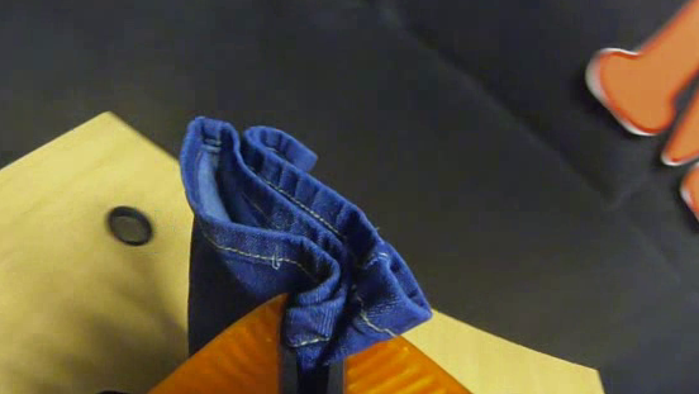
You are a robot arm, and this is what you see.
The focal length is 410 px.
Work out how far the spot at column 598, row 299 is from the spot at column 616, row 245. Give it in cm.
16.0
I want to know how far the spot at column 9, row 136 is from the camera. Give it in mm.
557
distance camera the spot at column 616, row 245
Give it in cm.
51.9
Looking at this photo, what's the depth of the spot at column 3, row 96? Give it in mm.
496
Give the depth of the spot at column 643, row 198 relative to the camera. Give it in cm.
45.2
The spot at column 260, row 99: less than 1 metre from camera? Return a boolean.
True
